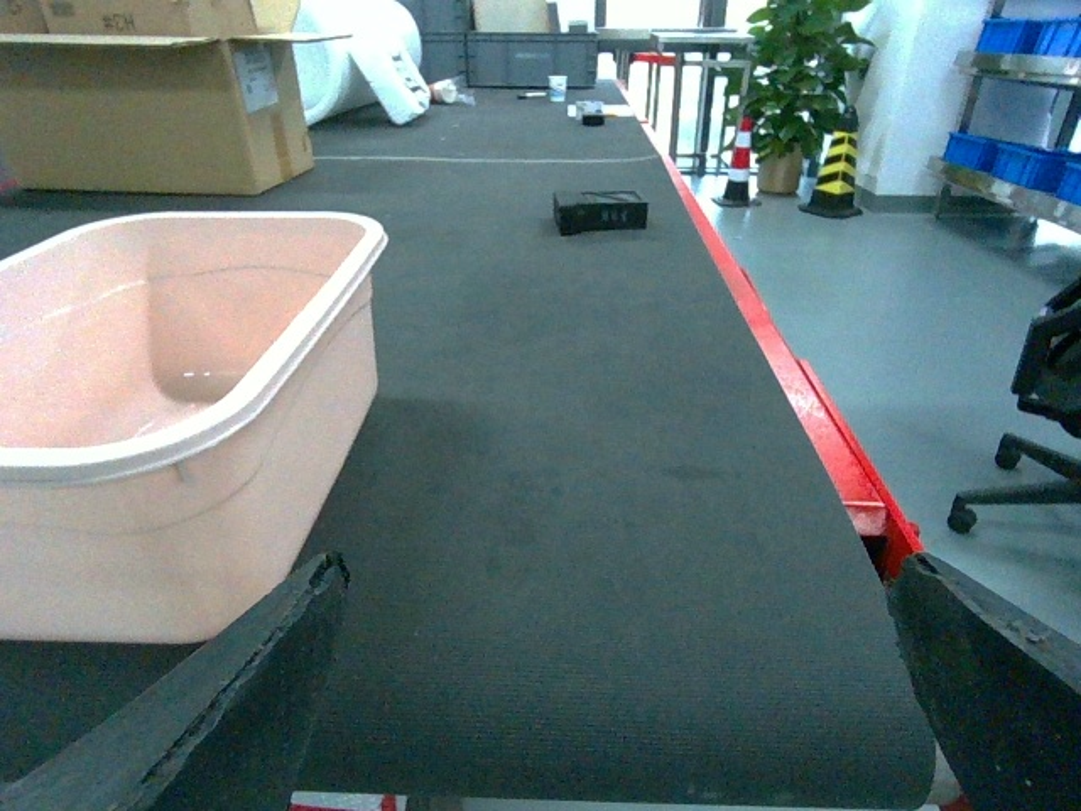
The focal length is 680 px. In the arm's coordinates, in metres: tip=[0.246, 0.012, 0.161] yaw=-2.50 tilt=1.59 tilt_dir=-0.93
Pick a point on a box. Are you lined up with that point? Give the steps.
Box: pixel (188, 423)
Where the gripper would land if lowered straight down: below the picture
Error right in the picture ≈ -0.155 m
Error up in the picture ≈ 0.150 m
Picture right, in the arm's axes = (cos(yaw), sin(yaw)) = (cos(-2.50), sin(-2.50)) = (-0.801, -0.598)
Picture up, in the arm's axes = (-sin(yaw), cos(yaw)) = (0.598, -0.801)
Move = error right · picture right + error up · picture up = -0.155 · (-0.801, -0.598) + 0.150 · (0.598, -0.801) = (0.214, -0.027) m
Target = tip + move = (0.246, 0.012) + (0.214, -0.027) = (0.460, -0.015) m
Length of the move = √(0.214² + (-0.027)²) = 0.216 m
Lined up (within 0.02 m)? 0.216 ≥ 0.02, so no
